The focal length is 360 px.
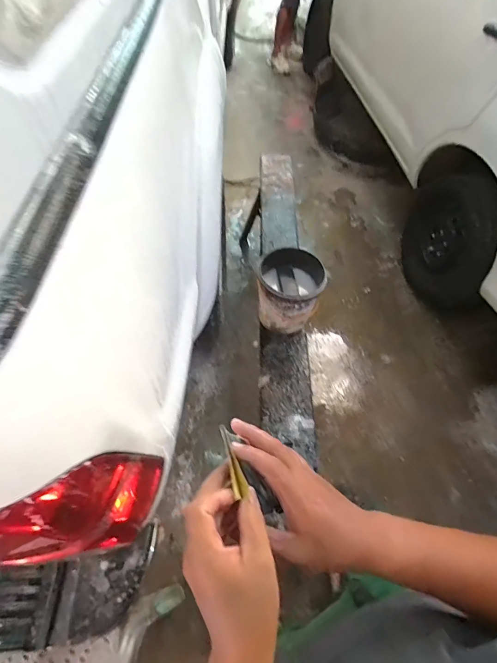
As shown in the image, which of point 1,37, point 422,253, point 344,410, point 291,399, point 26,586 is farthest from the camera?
point 422,253

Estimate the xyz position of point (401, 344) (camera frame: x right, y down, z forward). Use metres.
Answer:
(0.774, 0.065, 1.821)

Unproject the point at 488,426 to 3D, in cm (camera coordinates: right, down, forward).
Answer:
(108.6, 42.8, 163.2)

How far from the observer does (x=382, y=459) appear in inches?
57.96

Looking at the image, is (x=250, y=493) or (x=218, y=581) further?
(x=250, y=493)

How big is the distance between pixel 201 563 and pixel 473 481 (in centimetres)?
162.5

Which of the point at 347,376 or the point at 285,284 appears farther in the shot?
the point at 347,376

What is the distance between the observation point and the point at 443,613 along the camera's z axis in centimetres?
36.7

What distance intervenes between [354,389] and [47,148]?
1601 millimetres

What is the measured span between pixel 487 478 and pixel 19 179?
1.827 meters

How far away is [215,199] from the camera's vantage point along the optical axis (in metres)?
0.932

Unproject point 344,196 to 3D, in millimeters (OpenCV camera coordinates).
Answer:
(678, -953, 2545)

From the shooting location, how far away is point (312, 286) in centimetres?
130.6

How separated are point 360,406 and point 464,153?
3.986 feet

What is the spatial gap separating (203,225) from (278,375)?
0.587 metres

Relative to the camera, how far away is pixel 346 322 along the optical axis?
2011mm

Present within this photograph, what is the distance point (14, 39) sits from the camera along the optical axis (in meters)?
0.275

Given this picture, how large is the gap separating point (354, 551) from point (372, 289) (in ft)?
6.405

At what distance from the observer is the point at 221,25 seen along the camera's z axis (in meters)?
2.084

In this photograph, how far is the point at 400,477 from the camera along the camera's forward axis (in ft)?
4.691

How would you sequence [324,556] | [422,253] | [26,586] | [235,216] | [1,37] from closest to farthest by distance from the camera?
[1,37] → [324,556] → [26,586] → [422,253] → [235,216]

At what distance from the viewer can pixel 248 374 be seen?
178.4 centimetres

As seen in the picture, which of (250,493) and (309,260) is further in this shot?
(309,260)
